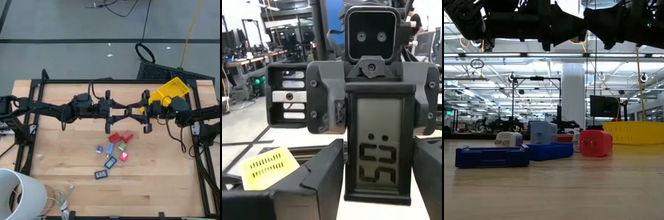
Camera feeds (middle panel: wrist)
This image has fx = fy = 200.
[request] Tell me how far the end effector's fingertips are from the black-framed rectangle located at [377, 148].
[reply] 7 mm
